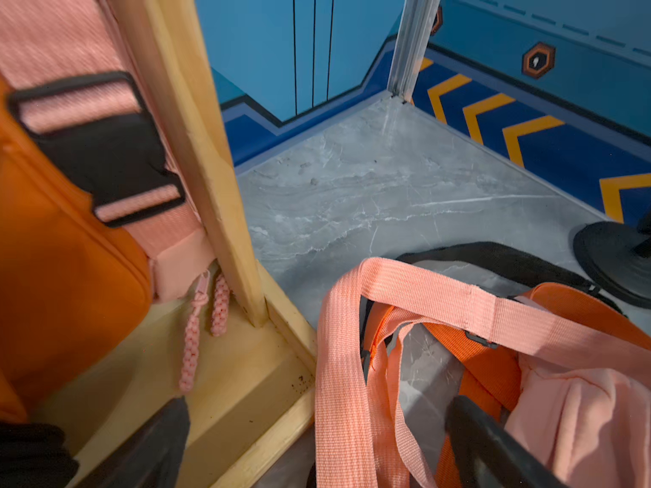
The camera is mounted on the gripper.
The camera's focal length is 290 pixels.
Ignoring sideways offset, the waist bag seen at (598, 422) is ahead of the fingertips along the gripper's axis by 5.3 cm.
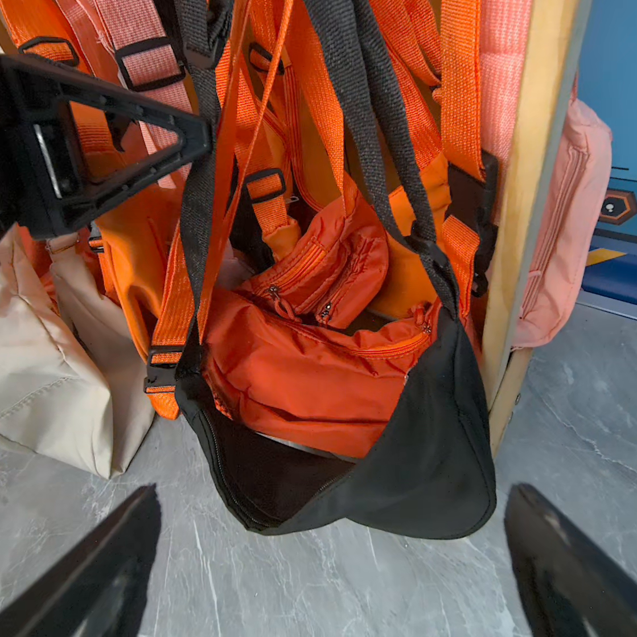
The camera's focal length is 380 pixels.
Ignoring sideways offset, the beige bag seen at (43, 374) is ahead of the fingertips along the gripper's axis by 22.6 cm.
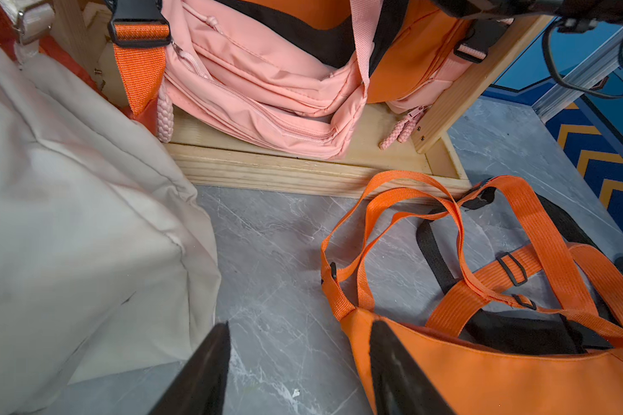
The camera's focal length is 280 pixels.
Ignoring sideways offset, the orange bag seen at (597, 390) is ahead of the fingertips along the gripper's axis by 9.0 cm.
